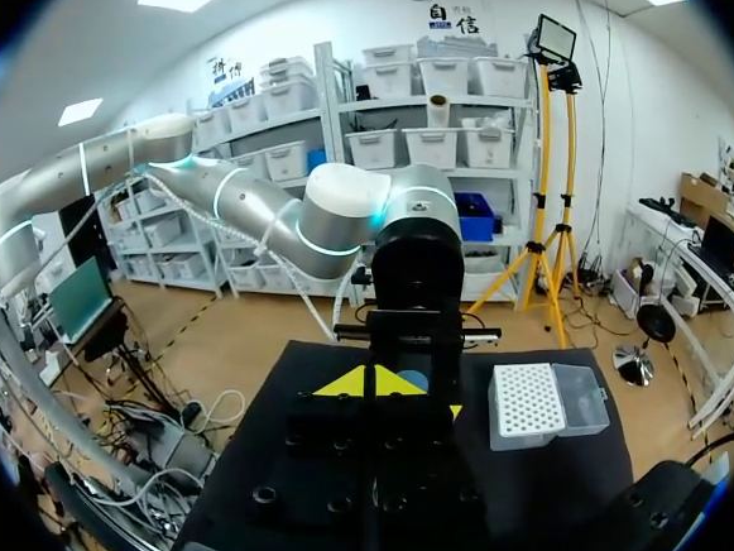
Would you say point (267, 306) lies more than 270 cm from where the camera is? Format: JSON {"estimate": false}
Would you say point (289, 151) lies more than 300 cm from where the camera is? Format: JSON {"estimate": false}
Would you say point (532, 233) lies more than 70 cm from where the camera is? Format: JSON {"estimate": true}
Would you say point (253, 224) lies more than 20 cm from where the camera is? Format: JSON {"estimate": true}
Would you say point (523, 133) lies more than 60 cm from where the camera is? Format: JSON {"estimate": true}
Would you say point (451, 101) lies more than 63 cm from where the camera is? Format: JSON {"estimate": true}
